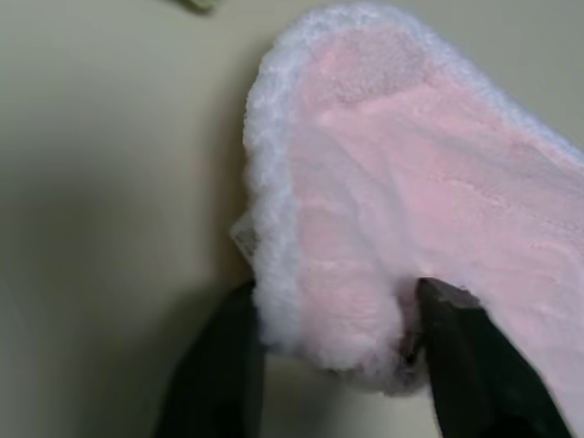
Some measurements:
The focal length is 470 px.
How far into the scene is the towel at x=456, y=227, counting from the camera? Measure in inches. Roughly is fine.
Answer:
The camera is 6 inches from the towel at x=456, y=227.
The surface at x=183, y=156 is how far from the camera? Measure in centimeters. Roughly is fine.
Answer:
About 13 centimeters.
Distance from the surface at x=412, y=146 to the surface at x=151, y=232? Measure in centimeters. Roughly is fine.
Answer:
It comes to 8 centimeters.
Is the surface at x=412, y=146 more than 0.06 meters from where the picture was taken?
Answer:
yes
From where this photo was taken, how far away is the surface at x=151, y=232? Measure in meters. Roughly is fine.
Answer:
0.12 meters from the camera.
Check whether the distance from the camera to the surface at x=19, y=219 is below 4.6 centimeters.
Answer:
no
